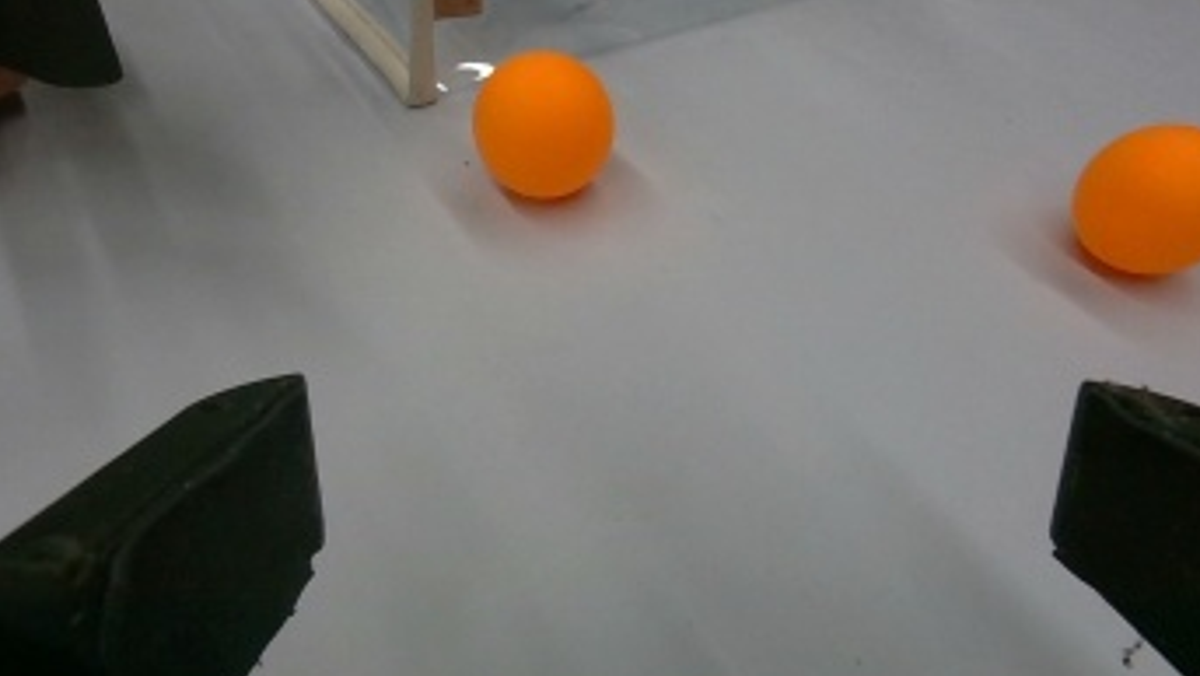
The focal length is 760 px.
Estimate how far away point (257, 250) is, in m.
0.209
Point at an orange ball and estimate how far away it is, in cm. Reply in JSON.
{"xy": [1159, 201], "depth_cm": 19.3}
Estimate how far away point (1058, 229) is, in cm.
23.0
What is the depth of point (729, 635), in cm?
14.5
